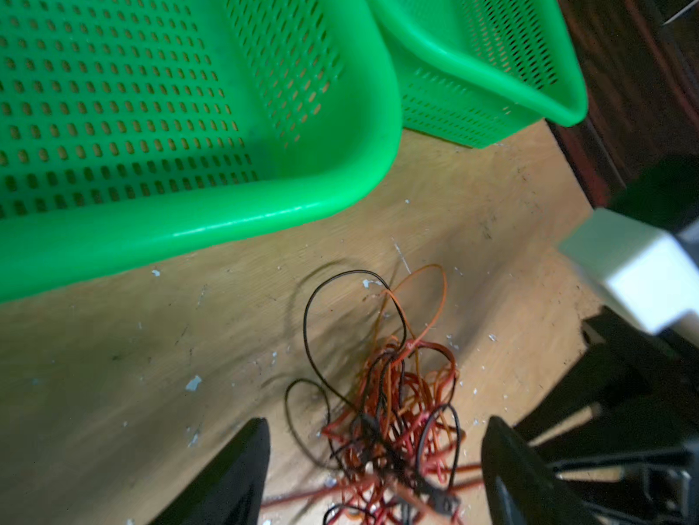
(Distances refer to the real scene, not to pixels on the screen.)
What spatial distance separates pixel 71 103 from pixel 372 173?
0.161m

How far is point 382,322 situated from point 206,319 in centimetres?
11.3

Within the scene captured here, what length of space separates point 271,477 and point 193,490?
10.8 centimetres

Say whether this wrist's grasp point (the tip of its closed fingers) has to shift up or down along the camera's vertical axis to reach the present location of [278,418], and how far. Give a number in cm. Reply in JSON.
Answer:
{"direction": "down", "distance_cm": 2.9}

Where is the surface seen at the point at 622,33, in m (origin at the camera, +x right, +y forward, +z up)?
(0.377, 0.381, 0.295)

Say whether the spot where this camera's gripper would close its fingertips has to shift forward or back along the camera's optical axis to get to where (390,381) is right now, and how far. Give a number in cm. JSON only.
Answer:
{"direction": "forward", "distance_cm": 8.8}

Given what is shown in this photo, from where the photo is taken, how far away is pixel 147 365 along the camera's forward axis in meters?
0.150

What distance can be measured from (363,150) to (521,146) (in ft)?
1.188

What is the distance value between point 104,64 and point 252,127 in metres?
0.078

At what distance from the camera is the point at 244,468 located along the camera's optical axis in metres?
0.079

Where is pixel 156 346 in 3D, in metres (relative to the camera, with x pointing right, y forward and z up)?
(-0.095, 0.154, -0.039)

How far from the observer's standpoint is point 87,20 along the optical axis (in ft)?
0.584

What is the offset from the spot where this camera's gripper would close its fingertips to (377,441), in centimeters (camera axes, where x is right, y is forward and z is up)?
(0.9, 6.8, -4.0)

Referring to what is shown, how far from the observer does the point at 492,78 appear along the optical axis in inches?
7.48

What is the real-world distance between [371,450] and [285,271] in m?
0.111

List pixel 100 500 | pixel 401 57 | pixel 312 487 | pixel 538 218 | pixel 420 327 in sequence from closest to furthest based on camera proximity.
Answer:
pixel 100 500 → pixel 312 487 → pixel 401 57 → pixel 420 327 → pixel 538 218

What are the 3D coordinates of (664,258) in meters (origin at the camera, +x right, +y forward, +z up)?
(0.088, 0.076, 0.001)

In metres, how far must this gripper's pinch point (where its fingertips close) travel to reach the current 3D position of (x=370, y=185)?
0.085

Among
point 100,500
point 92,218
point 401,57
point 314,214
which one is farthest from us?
point 401,57

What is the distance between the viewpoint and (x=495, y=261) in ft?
0.955

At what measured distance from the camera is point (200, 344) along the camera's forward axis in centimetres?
16.2

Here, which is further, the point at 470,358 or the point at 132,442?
the point at 470,358

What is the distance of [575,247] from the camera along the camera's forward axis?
9.8cm

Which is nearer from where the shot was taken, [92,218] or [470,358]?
[92,218]

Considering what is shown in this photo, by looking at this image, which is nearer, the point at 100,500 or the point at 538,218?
the point at 100,500

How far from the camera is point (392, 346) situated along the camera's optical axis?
209 millimetres

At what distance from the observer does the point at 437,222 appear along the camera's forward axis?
0.882 ft
